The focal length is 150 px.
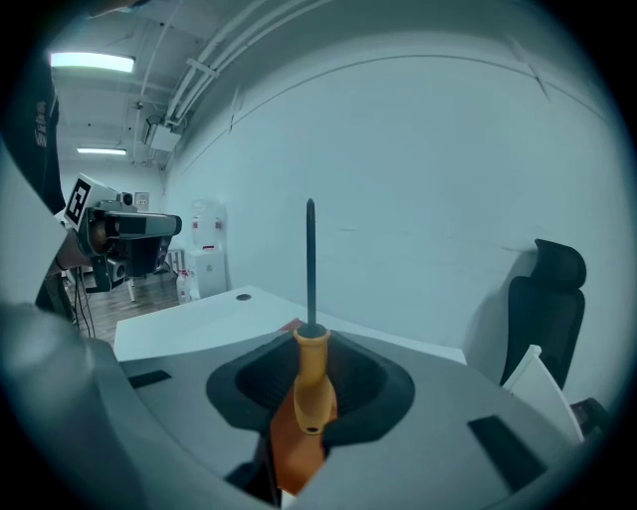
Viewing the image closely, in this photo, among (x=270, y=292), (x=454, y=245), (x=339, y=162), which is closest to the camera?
(x=454, y=245)

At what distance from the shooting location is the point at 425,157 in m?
0.494

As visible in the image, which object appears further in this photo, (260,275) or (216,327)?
(260,275)

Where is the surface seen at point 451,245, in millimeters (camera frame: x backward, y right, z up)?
(-496, 555, 45)

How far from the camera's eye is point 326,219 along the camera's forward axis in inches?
29.85

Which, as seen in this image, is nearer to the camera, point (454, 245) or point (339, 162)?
point (454, 245)

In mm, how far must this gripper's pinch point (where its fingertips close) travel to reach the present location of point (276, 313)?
453

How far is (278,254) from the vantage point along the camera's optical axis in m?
0.947

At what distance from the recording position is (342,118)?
0.631 m

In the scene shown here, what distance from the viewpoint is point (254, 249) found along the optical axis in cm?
105.8

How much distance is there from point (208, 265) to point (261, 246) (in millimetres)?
578

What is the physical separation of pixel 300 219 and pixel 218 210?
0.877m

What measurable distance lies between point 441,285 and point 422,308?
0.133m

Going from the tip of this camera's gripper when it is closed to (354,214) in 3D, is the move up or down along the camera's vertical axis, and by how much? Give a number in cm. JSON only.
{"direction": "up", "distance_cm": 25.1}

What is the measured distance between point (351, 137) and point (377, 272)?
680 mm

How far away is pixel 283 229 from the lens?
0.903 meters

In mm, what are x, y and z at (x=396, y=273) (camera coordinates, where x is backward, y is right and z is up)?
(-622, 358, -76)

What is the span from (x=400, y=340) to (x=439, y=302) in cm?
33.2

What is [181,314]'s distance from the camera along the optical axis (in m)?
0.403

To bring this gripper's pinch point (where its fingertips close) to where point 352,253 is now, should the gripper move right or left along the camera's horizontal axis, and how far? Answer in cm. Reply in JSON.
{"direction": "right", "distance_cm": 18.2}

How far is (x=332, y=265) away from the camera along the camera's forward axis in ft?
2.533

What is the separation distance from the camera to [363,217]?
66.7cm

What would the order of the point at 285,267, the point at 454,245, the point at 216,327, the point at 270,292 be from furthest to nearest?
the point at 270,292 → the point at 285,267 → the point at 454,245 → the point at 216,327

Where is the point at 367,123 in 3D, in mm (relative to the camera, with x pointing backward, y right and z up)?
(-580, 254, 663)

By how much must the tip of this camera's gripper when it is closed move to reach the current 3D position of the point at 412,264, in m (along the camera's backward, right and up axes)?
(-0.479, 0.423, 0.018)

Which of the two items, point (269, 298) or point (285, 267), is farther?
point (285, 267)

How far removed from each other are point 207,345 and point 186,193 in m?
2.519
